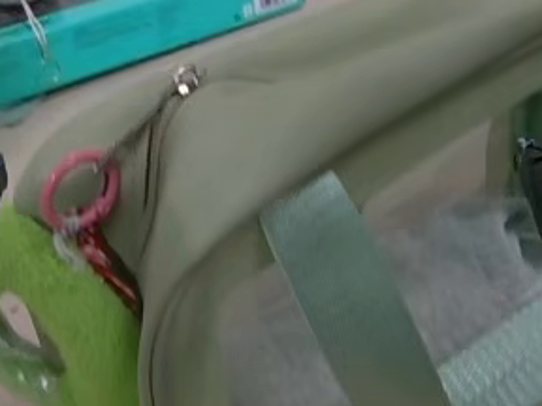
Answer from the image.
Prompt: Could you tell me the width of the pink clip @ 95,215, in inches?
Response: Best guess: 0.8in.

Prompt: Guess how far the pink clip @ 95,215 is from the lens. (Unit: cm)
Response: Depth: 17.7cm.

